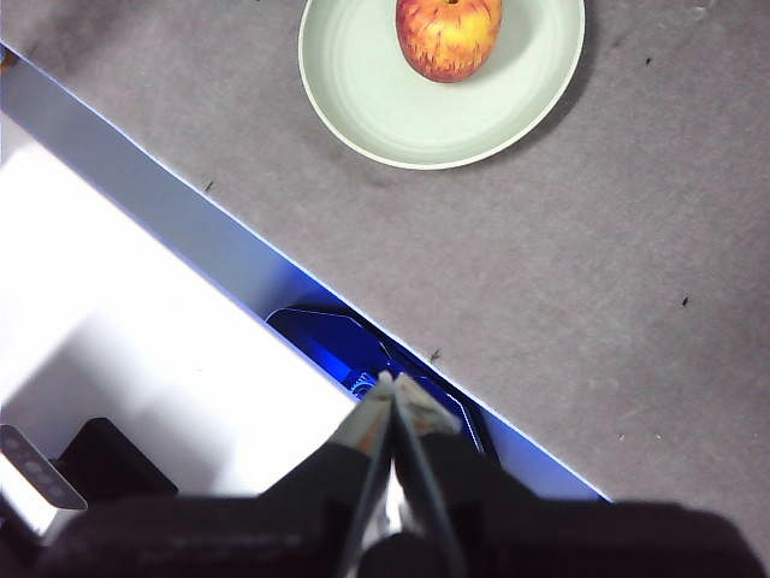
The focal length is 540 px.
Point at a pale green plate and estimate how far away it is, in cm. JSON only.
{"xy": [407, 121], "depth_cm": 39.9}
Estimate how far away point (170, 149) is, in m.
0.43
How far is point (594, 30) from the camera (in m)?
0.38
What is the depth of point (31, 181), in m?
0.46
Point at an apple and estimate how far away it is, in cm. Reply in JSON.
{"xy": [448, 36], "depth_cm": 33.5}
